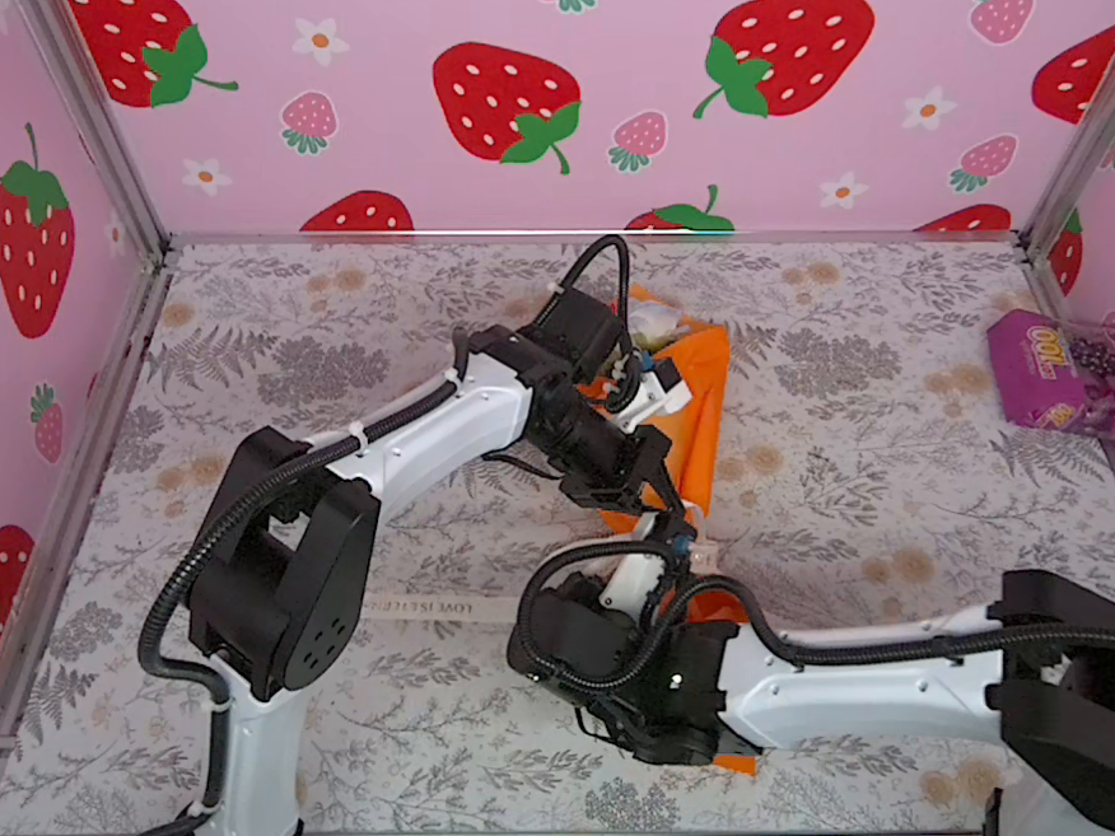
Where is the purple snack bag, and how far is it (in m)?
(1073, 377), 1.021 m
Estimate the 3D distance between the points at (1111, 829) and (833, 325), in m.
0.724
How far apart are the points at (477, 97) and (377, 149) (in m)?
0.155
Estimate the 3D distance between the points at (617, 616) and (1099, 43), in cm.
85.4
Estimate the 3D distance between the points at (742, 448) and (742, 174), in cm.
38.0
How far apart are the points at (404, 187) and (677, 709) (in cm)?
80.9
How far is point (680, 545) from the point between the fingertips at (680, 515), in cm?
10.5
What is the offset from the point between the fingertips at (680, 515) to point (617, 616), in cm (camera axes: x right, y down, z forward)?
-6.6, 5.6, -11.5
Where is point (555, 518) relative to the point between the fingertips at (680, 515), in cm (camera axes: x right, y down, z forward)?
-11.3, 2.9, 13.2
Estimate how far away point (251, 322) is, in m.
1.154
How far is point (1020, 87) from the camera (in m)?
1.108
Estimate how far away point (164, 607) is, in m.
0.440
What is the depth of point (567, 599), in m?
0.638
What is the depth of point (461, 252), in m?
1.229
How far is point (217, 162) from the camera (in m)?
1.182
